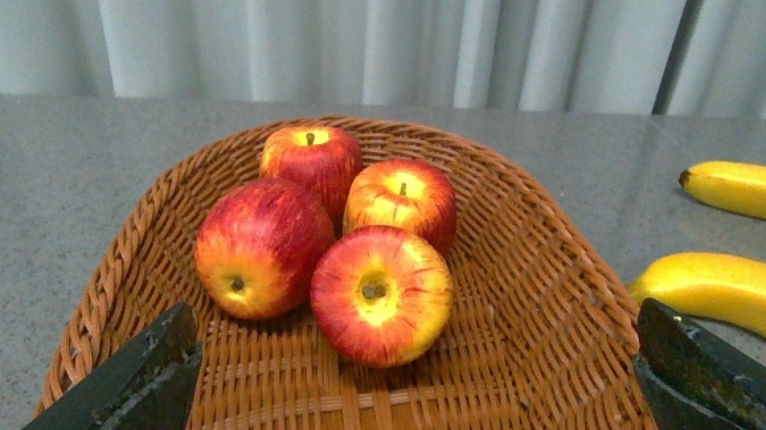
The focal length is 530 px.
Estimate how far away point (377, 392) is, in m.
0.258
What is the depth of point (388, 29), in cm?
60.1
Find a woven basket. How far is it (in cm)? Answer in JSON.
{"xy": [523, 410], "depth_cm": 24.8}
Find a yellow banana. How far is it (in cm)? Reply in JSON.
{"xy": [720, 287], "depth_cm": 30.9}
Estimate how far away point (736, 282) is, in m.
0.307
